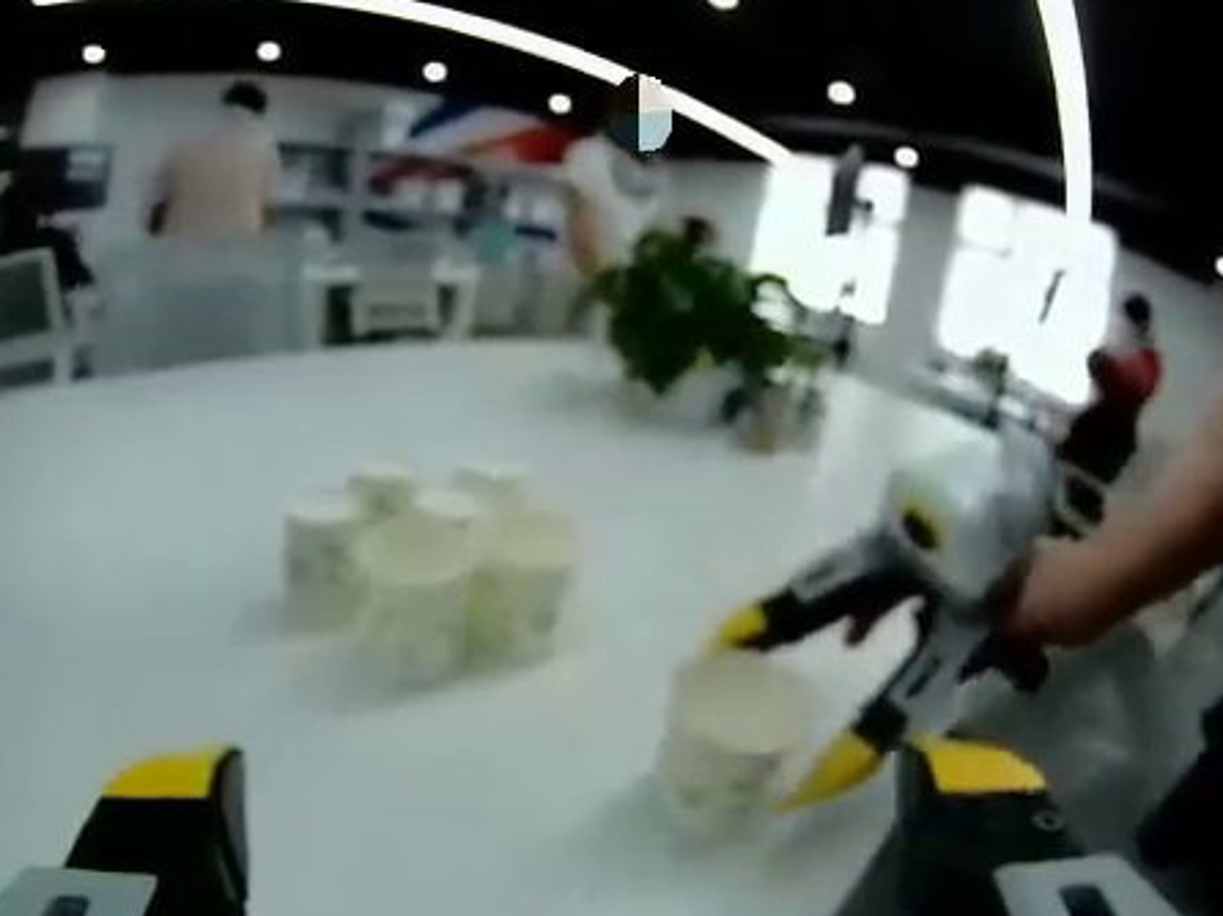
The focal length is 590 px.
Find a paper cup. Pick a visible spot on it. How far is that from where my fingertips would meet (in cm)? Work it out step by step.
Where the fingertips would meet: at (545, 729), depth ≈ 12.4 cm
Paper cup: at (415, 555), depth ≈ 33.1 cm
Forward = object depth - fingertip depth = 33.1 - 12.4 = 20.7 cm
Right of the fingertips ≈ -7.9 cm
Down from the fingertips ≈ -2.1 cm
Total distance = √(forward² + right² + down²) = √(20.7² + (-7.9)² + (-2.1)²) = 22.3 cm
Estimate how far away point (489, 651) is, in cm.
37.4
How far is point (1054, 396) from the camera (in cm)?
351.2
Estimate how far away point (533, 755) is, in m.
0.306
